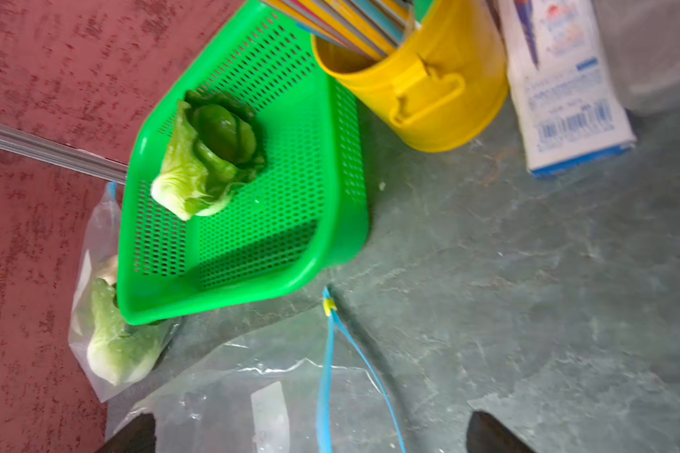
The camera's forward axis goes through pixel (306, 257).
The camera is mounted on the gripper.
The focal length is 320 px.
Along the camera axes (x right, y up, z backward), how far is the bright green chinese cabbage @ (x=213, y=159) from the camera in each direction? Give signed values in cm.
-9.8, 9.1, -34.7
